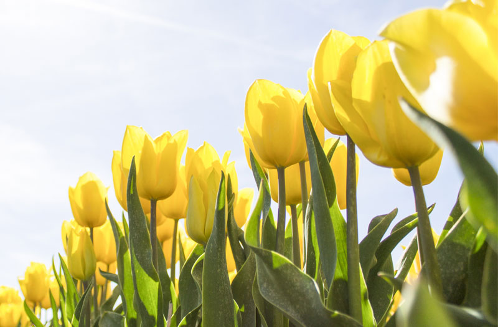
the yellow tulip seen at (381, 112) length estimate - 2.8 inches
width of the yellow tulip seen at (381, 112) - 1.7 inches
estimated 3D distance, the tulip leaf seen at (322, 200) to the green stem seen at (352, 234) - 1.2 inches
